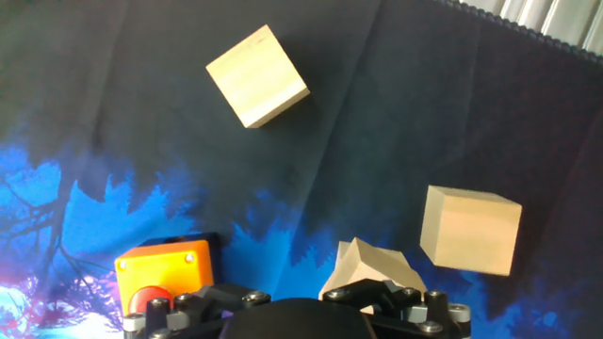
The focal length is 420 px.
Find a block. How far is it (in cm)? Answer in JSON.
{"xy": [258, 80], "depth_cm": 34.4}
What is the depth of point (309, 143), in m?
0.405
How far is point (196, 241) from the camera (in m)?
0.387
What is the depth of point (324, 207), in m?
0.410
